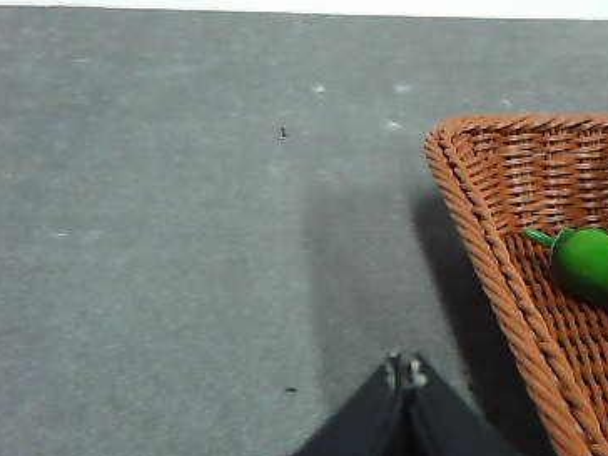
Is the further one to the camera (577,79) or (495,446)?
(577,79)

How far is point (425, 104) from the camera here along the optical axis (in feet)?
1.841

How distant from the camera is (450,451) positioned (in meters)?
0.093

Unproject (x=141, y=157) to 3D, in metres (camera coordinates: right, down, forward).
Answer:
(-0.097, -0.043, 0.478)

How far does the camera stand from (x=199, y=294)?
14.17 inches

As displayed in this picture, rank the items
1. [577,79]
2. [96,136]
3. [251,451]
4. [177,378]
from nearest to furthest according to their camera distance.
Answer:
[251,451]
[177,378]
[96,136]
[577,79]

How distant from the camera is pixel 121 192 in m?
0.441

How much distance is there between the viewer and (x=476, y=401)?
0.297 meters

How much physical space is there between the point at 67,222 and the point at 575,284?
0.257 m

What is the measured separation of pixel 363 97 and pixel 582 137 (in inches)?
8.54

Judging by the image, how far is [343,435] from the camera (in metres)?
0.099

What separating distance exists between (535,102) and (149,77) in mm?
293

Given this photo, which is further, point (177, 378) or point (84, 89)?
point (84, 89)

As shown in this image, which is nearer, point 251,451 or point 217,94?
point 251,451

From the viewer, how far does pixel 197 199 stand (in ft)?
1.426

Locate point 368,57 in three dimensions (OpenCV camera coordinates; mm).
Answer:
(55, -146, 645)

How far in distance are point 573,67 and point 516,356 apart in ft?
1.549

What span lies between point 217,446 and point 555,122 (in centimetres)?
23.2

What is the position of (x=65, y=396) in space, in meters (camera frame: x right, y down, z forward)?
(-0.089, 0.064, 0.305)

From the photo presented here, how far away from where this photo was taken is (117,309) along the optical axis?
0.351 m

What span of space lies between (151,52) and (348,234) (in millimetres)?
311

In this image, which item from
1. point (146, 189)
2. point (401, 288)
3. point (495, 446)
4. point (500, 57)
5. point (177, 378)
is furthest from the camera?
point (500, 57)

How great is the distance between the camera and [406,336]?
1.093ft
